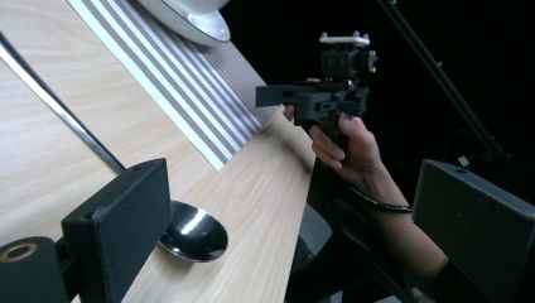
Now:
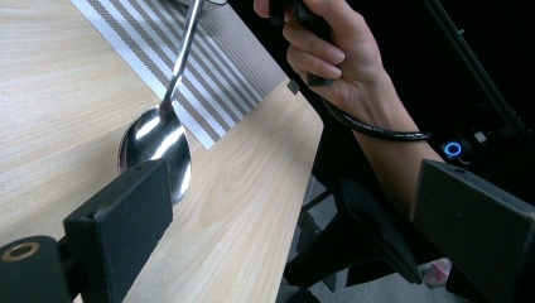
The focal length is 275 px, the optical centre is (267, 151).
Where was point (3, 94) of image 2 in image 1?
[58, 122]
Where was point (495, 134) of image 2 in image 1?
[477, 158]
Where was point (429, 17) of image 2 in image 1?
[410, 50]
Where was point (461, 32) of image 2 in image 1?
[439, 64]
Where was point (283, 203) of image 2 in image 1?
[284, 221]
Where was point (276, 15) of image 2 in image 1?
moved
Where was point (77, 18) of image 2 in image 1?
[108, 56]
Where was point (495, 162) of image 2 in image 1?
hidden
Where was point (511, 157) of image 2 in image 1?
[494, 180]
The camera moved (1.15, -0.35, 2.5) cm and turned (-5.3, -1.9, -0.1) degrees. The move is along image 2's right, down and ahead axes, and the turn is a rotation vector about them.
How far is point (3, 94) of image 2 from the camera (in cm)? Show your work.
In image 1: (58, 122)
Lens distortion: small
Corrected for the turn = (58, 122) rotated by (5.3, 1.9, 0.1) degrees = (69, 97)
Shift in x = 69 - 3 = 66 px
Pixels from centre = 69 - 267 = -198 px
Depth = (focal length * move right - pixels from centre * move ahead) / shift = (275 * 1.15 - (-198) * 2.5) / 66 = (316.25 - (-495)) / 66 = 811.25 / 66 = 12.3 cm
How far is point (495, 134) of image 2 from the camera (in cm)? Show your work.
In image 1: (477, 158)
Lens distortion: small
Corrected for the turn = (477, 158) rotated by (5.3, 1.9, 0.1) degrees = (492, 133)
Shift in x = 492 - 495 = -3 px, too small to triangulate
Depth: about 110.5 cm
